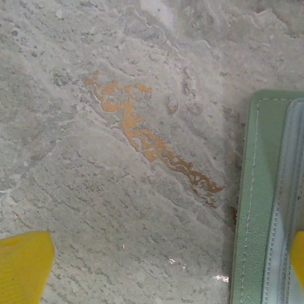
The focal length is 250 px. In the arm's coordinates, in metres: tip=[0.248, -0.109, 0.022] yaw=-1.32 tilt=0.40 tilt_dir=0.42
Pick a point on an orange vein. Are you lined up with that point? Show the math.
Orange vein: pixel (153, 148)
Spot straight below the gripper: (174, 234)
Offset right in the image: about -0.008 m
Offset up in the image: about 0.036 m
Image right, in the arm's axes = (cos(yaw), sin(yaw)) = (cos(-1.32), sin(-1.32)) = (0.248, -0.969)
Image up, in the arm's axes = (-sin(yaw), cos(yaw)) = (0.969, 0.248)
Move = offset right * image right + offset up * image up = -0.008 * (0.248, -0.969) + 0.036 * (0.969, 0.248) = (0.033, 0.017) m
Target = tip + move = (0.248, -0.109) + (0.033, 0.017) = (0.281, -0.092) m
Length of the move = sqrt(0.033^2 + 0.017^2) = 0.037 m
Lined up (within 0.02 m)? 0.037 >= 0.02, so no
